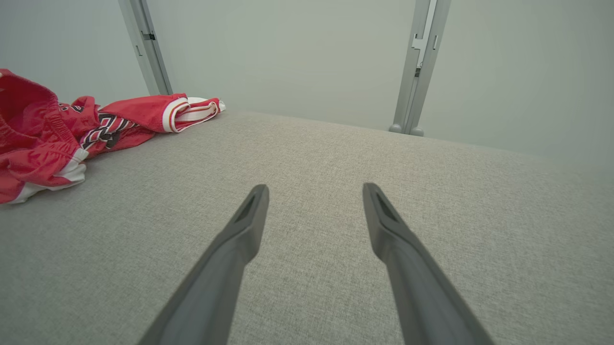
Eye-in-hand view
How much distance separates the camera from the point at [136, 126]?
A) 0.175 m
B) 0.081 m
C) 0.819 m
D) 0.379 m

D

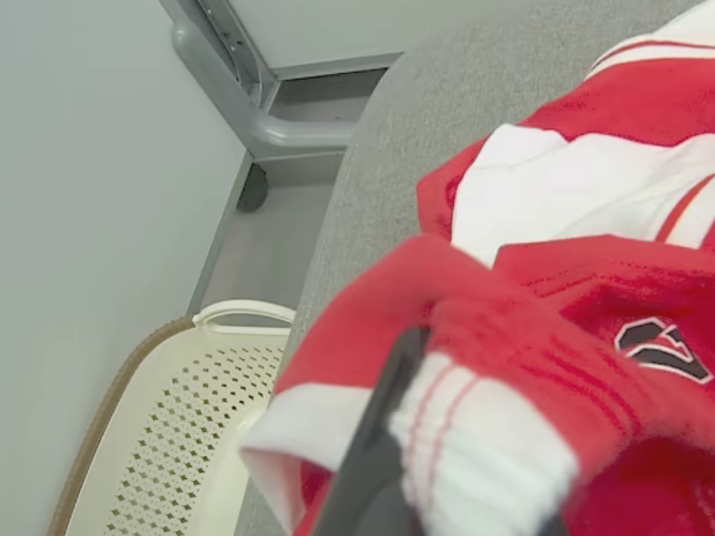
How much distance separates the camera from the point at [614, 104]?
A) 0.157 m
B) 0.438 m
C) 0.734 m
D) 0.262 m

D

